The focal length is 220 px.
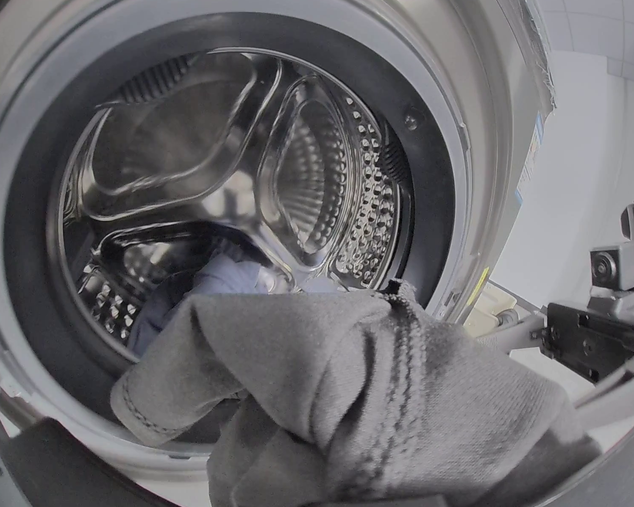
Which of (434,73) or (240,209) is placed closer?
(434,73)

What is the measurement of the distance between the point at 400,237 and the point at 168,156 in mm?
349

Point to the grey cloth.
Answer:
(381, 395)

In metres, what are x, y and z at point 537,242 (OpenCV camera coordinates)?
(2.094, -0.090, 1.462)

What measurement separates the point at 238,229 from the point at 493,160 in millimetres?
372

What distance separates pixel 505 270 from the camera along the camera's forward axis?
172.7cm

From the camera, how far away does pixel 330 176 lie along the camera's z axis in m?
0.445

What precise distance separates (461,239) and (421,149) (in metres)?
0.091

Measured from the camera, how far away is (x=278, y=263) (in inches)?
17.68

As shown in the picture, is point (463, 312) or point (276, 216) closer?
point (463, 312)

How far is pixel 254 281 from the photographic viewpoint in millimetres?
397

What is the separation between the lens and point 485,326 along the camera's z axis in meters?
0.478

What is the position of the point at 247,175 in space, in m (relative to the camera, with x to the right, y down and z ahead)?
(-0.113, -0.123, 0.334)

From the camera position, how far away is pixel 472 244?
0.197 meters

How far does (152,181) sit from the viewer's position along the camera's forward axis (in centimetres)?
28.7

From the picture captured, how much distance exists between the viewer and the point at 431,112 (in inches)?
3.76

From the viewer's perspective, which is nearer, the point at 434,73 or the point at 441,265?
the point at 434,73

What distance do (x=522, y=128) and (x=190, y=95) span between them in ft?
1.451

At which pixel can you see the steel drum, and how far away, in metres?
(313,173), 0.418 metres
